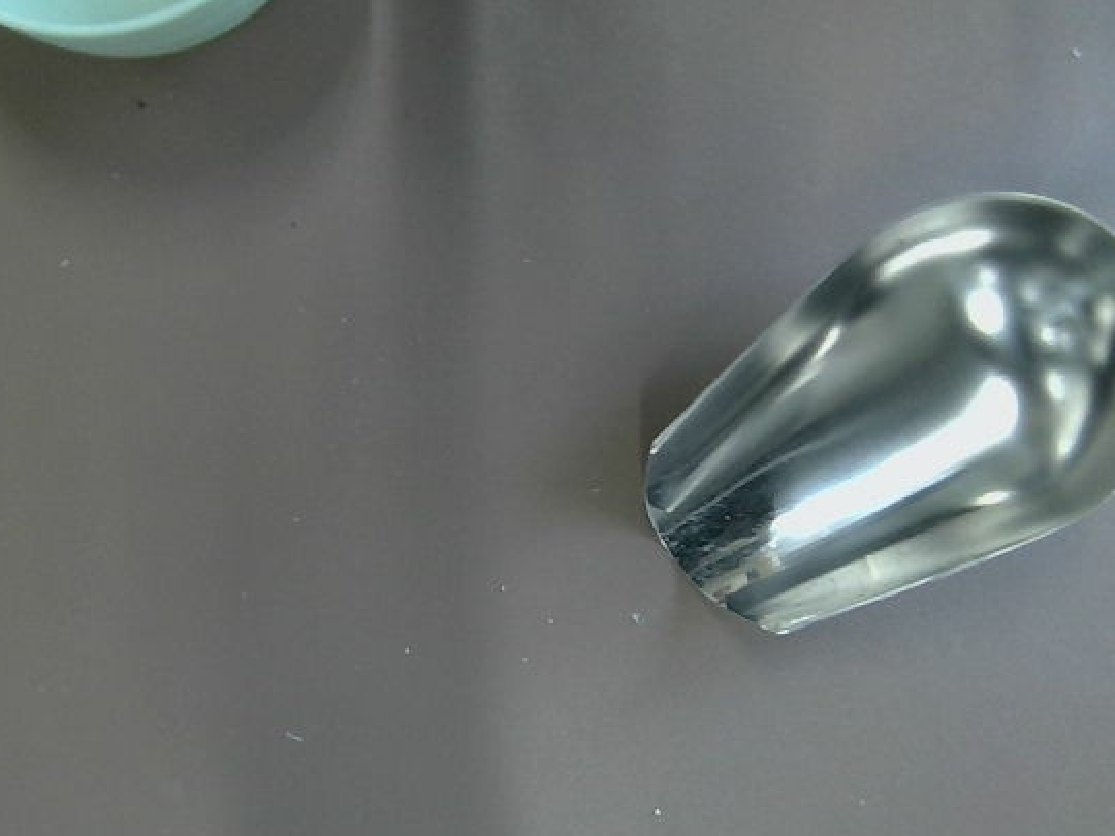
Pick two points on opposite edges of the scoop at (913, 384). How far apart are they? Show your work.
Physical size ~ 9.6 cm
Endpoints: (861, 246), (981, 560)
Apparent size = sqrt((981 - 861)**2 + (560 - 246)**2) = 336 px
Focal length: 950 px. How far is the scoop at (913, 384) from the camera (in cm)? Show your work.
Depth = focal length * physical size / apparent size = 950 * 9.6 / 336 = 27.1 cm
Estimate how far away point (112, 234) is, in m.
0.32
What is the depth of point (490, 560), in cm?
30.9
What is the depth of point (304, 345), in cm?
31.3
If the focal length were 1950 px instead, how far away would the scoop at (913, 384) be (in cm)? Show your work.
Depth = focal length * physical size / apparent size = 1950 * 9.6 / 336 = 55.7 cm
